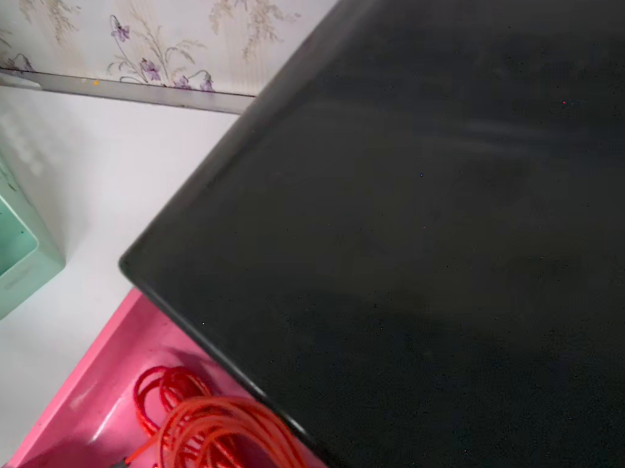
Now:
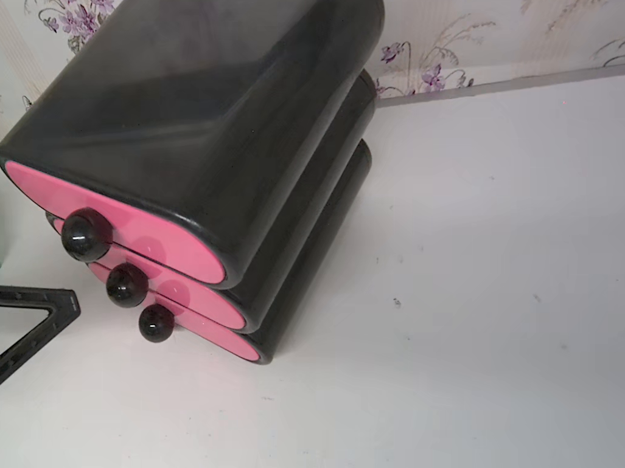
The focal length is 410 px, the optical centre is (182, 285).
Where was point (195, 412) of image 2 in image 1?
out of view
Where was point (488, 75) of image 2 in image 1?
out of view
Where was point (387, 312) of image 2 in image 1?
out of view
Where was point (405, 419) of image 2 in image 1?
out of view
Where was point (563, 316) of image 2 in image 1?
out of view
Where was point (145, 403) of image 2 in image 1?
out of view
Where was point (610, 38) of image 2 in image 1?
out of view
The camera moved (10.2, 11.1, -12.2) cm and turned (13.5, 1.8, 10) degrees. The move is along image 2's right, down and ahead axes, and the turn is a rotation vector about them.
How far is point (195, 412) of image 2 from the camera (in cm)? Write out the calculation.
Match in image 1: out of view, so can't triangulate
Depth by eye ≈ 33.4 cm
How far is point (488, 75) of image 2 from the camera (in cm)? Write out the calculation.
Match in image 1: out of view, so can't triangulate
Depth by eye ≈ 41.5 cm
